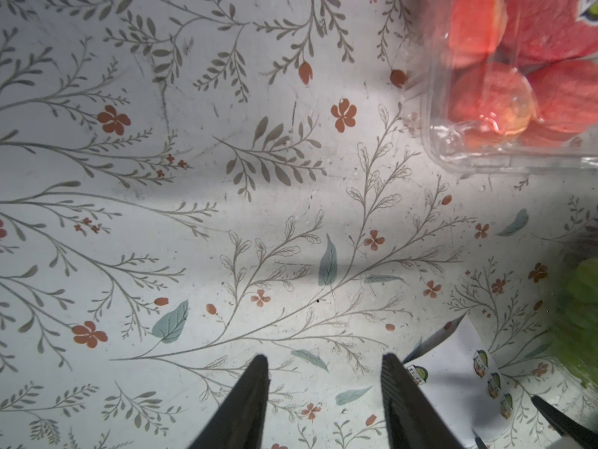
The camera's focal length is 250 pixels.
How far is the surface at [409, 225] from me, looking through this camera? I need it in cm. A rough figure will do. Close to 17 centimeters.
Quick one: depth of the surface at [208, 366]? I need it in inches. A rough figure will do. 7 inches or so.
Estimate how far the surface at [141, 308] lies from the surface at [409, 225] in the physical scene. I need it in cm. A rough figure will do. About 19 centimeters apart.
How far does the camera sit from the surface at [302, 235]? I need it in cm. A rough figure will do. Around 17 centimeters.
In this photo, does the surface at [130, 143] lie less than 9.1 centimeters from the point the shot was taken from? No
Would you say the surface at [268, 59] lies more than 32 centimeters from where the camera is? No
